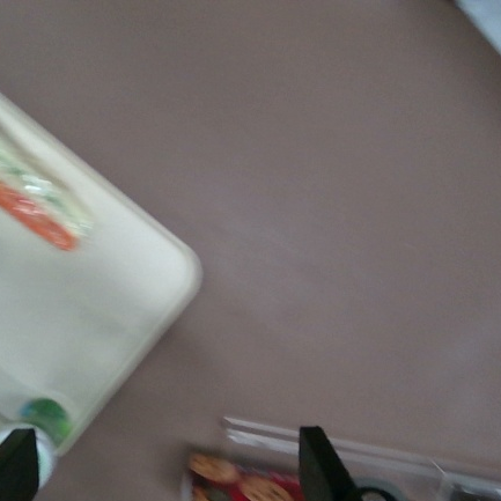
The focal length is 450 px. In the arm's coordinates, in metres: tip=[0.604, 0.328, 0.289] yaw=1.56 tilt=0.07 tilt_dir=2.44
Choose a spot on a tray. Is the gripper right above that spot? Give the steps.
Tray: pixel (127, 336)
Where the gripper would land: (179, 310)
Gap right in the picture ≈ -0.051 m
Gap up in the picture ≈ -0.025 m
Picture right, in the arm's axes = (cos(yaw), sin(yaw)) = (cos(1.56), sin(1.56)) = (0.011, 1.000)
Picture up, in the arm's axes = (-sin(yaw), cos(yaw)) = (-1.000, 0.011)
Move = gap right * picture right + gap up * picture up = -0.051 * (0.011, 1.000) + (-0.025) * (-1.000, 0.011) = (0.024, -0.051) m
New position = tip + move = (0.604, 0.328) + (0.024, -0.051) = (0.628, 0.277) m
Length of the move = sqrt(0.024^2 + (-0.051)^2) = 0.056 m
Lined up (within 0.02 m)? 0.056 >= 0.02, so no
